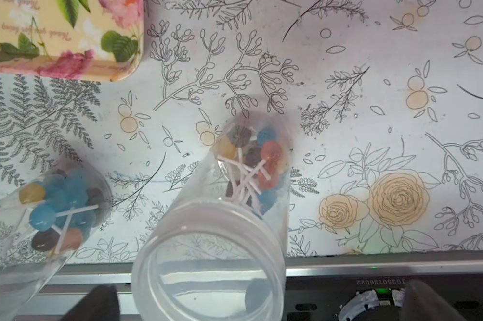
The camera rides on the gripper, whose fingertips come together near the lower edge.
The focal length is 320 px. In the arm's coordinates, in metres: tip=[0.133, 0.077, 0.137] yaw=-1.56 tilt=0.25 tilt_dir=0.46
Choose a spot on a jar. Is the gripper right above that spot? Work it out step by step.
Jar: pixel (226, 233)
Where the gripper would land: (267, 253)
Gap right in the picture ~ -0.016 m
Gap up in the picture ~ 0.005 m
Picture right, in the arm's axes = (cos(yaw), sin(yaw)) = (cos(-1.56), sin(-1.56)) = (0.011, -1.000)
Picture up, in the arm's axes = (-sin(yaw), cos(yaw)) = (1.000, 0.011)
Move = gap right * picture right + gap up * picture up = -0.016 * (0.011, -1.000) + 0.005 * (1.000, 0.011) = (0.005, 0.016) m
New position = tip + move = (0.133, 0.077) + (0.005, 0.016) = (0.138, 0.093) m
Length of the move = sqrt(0.005**2 + 0.016**2) = 0.017 m
Lined up (within 0.02 m)? 0.017 < 0.02, so yes
